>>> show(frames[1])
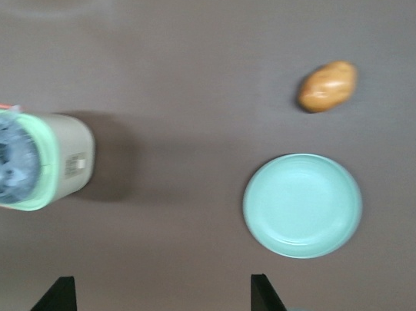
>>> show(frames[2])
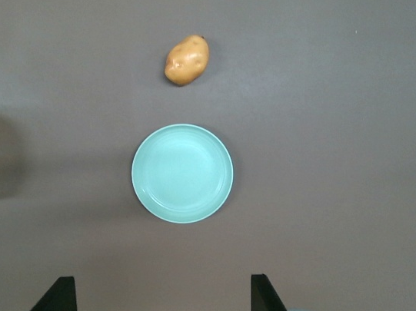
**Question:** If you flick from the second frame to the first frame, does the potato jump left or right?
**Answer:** right

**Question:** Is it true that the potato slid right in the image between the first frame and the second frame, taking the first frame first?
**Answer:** no

